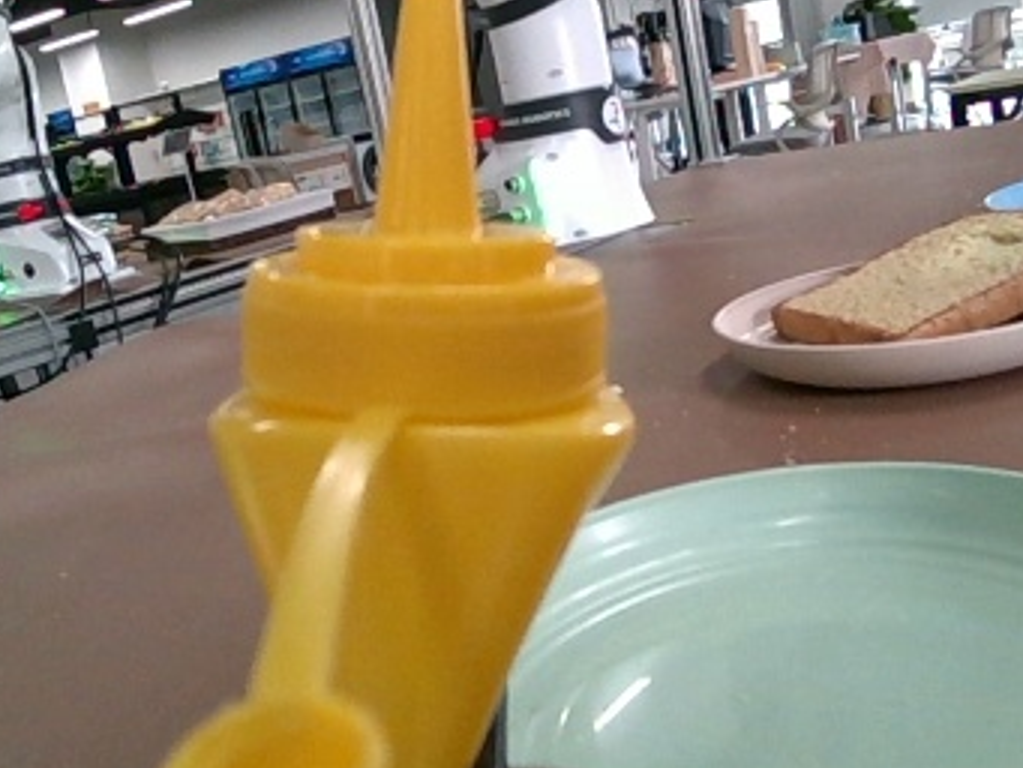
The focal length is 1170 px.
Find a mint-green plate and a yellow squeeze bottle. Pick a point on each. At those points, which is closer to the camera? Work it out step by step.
Mint-green plate: pixel (976, 685), depth ≈ 27.0 cm
Yellow squeeze bottle: pixel (424, 433), depth ≈ 11.3 cm
Depths: 11.3 < 27.0
Closer: yellow squeeze bottle
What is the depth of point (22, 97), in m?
1.697
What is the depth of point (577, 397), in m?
0.120
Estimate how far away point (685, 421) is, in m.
0.527
